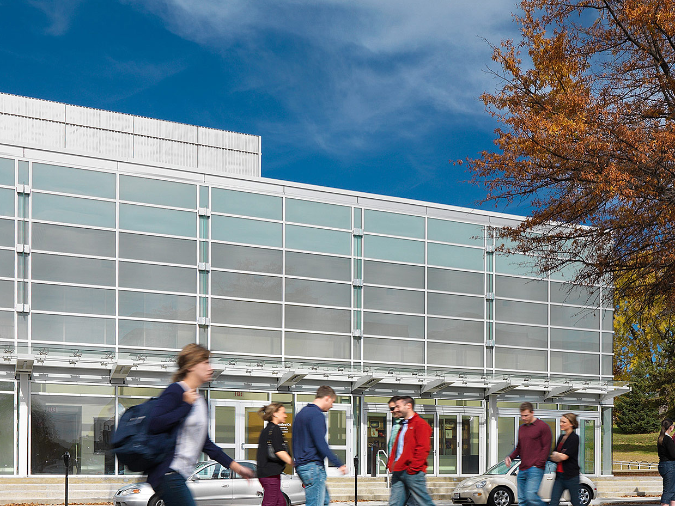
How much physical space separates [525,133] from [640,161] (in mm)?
2721

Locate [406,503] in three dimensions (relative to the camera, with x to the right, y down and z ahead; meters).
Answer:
(0.81, 2.93, 11.64)

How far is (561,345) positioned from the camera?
1480 inches

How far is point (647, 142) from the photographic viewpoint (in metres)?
16.3

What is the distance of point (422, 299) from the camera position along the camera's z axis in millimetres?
35466

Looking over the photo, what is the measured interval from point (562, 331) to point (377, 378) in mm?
8488

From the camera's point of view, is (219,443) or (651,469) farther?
(651,469)

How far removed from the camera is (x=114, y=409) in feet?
99.8

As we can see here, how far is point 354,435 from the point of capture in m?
33.0

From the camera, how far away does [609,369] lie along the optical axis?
3801cm

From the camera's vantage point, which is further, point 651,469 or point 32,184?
point 651,469

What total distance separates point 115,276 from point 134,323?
1.56 m

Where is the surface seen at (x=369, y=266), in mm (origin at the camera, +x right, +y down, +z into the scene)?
(1136, 478, 34861)

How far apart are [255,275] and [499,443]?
10743 millimetres

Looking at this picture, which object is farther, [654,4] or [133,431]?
[654,4]

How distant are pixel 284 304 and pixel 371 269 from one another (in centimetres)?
349

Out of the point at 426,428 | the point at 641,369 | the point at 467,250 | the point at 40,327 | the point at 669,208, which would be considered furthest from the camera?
the point at 641,369

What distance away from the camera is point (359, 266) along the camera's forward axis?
34724mm

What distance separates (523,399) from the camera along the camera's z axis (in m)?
35.9

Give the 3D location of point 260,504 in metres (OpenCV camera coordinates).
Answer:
(-1.64, 5.35, 21.35)

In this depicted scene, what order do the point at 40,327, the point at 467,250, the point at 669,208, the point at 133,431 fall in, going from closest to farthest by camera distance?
the point at 133,431 < the point at 669,208 < the point at 40,327 < the point at 467,250

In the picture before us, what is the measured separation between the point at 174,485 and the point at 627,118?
13.5 meters

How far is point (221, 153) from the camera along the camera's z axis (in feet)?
128
